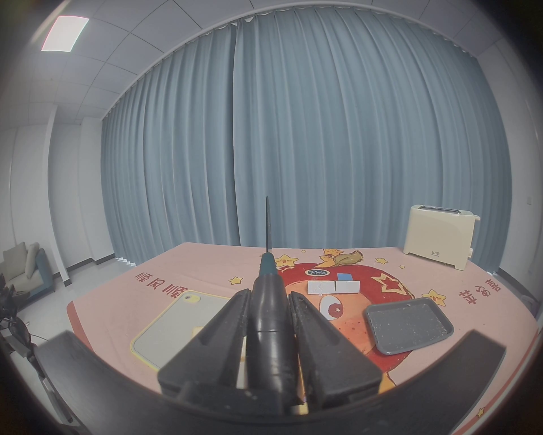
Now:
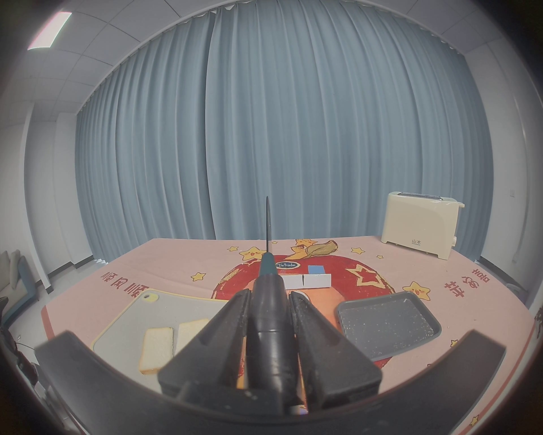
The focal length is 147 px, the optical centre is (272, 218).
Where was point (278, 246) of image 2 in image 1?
[307, 254]
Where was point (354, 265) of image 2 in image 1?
[379, 274]
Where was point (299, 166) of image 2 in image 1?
[323, 177]
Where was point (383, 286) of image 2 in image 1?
[405, 293]
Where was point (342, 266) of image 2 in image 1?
[368, 274]
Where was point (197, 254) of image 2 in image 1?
[231, 259]
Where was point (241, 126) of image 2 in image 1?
[267, 138]
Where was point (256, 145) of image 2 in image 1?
[281, 156]
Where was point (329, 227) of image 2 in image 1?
[352, 237]
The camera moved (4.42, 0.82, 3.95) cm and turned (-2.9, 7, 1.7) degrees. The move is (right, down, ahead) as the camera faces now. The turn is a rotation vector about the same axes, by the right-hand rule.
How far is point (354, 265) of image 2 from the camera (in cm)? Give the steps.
Same point in image 1: (379, 274)
Lens distortion: too large to triangulate
Estimated depth ≈ 32.4 cm
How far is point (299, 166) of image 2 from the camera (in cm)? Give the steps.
Same point in image 1: (323, 177)
Lens distortion: small
Without the rotation = (323, 177) rotated by (2.9, -7, -1.7) degrees = (303, 169)
Shift in x = 303 - 299 = 4 px, too small to triangulate
Estimated depth ≈ 90.1 cm
